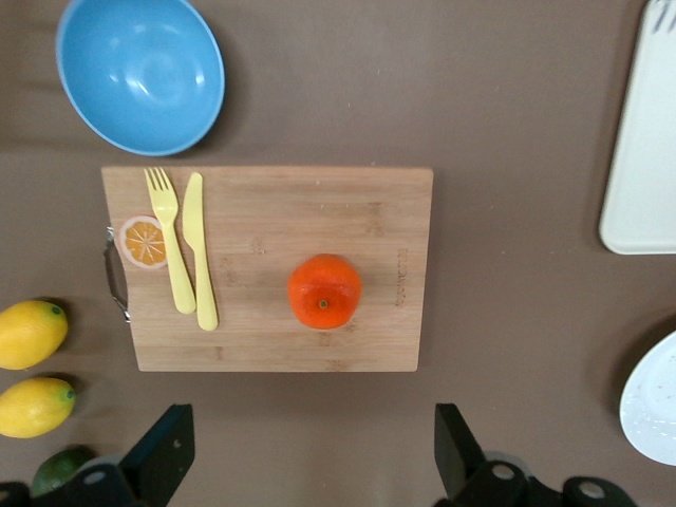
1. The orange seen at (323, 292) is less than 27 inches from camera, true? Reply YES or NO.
YES.
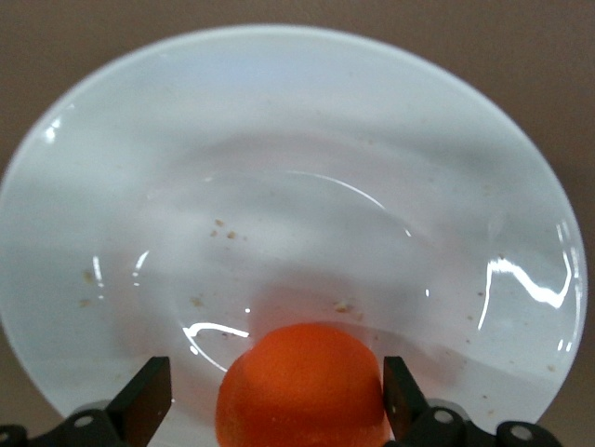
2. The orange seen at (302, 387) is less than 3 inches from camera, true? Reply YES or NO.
NO.
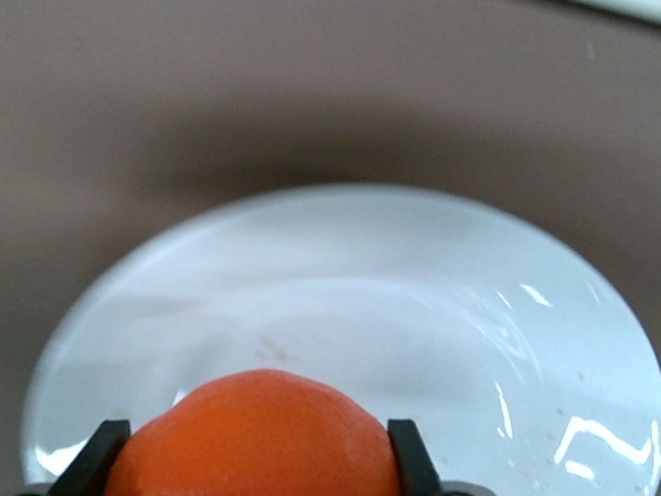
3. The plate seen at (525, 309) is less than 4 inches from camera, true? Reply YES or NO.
NO.
